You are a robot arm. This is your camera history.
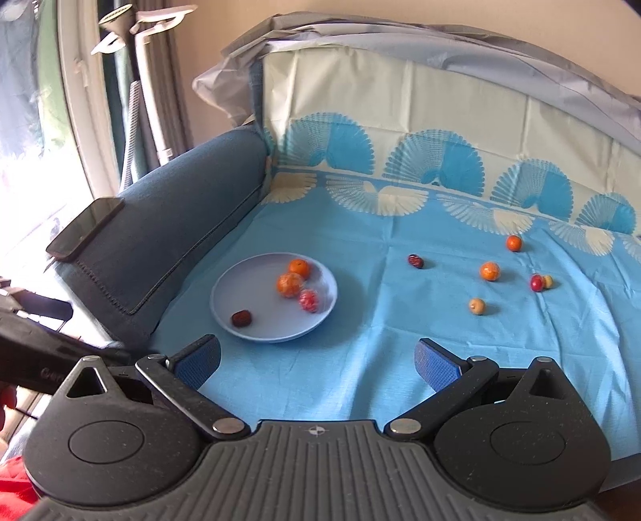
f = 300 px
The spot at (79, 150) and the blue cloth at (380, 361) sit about 128.2 cm from each other.
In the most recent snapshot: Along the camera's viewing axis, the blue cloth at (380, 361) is 38.4 cm out.
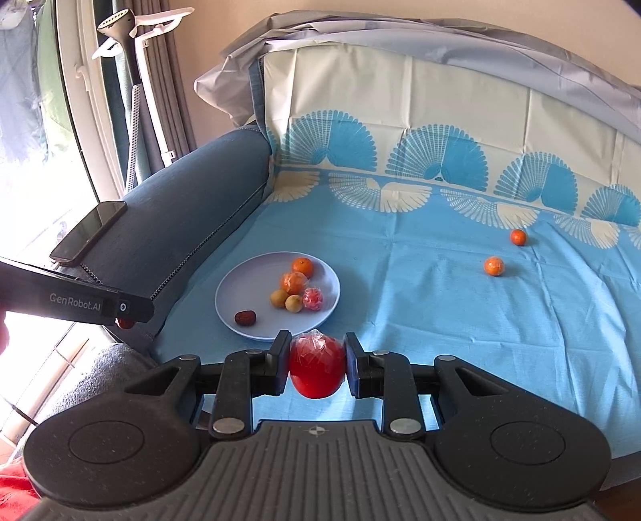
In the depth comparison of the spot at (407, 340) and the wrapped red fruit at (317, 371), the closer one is the wrapped red fruit at (317, 371).
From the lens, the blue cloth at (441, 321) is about 42.6 cm away.
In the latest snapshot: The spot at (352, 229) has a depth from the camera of 63.5 cm.
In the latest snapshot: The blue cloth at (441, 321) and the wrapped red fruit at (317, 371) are 36.5 cm apart.
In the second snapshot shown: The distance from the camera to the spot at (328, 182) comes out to 79.3 cm.
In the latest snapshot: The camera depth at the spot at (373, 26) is 58.6 cm.
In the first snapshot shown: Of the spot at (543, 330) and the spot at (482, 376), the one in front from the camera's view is the spot at (482, 376).
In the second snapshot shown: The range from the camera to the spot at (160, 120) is 80.0 cm.
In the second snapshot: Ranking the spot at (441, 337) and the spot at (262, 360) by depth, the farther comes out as the spot at (441, 337).
